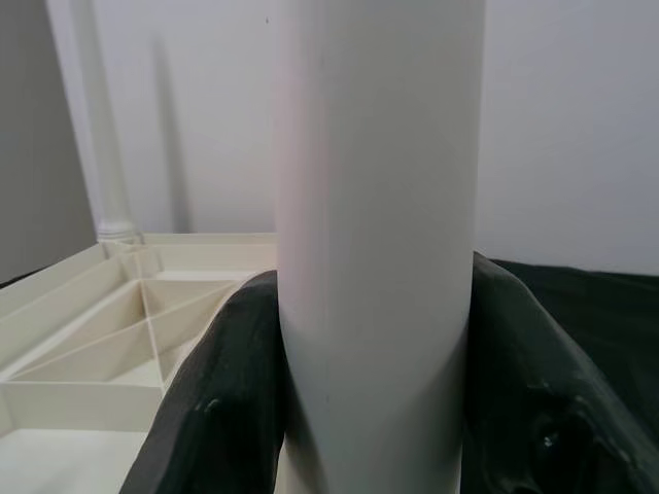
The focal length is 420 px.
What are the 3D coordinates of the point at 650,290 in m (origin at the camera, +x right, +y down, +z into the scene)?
(0.339, 0.052, 0.438)

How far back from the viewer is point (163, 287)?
40.4 centimetres

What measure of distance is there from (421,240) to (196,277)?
0.471 meters

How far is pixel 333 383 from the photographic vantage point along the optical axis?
6.4 centimetres

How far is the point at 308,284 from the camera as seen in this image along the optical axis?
6.4 cm

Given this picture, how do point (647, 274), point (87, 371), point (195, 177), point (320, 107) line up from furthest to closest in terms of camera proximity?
point (195, 177) → point (647, 274) → point (87, 371) → point (320, 107)

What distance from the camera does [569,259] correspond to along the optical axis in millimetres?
466

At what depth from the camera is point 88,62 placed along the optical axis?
0.460 meters

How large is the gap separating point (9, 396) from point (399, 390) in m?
0.297

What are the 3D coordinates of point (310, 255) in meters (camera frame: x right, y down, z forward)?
(-0.003, 0.002, 0.063)

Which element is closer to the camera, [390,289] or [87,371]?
[390,289]

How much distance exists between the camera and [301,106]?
0.062 metres

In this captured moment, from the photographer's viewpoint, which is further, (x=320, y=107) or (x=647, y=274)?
(x=647, y=274)

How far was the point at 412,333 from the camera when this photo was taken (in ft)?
0.206

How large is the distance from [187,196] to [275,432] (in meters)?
0.634

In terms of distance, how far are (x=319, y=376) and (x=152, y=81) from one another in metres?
0.664

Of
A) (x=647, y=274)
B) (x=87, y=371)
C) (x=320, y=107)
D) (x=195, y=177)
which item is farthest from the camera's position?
(x=195, y=177)

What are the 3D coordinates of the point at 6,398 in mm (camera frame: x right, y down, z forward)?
(-202, 98, 259)

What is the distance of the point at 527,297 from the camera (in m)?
0.066

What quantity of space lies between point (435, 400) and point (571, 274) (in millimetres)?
486

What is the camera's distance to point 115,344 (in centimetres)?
31.1

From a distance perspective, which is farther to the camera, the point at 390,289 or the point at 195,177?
the point at 195,177
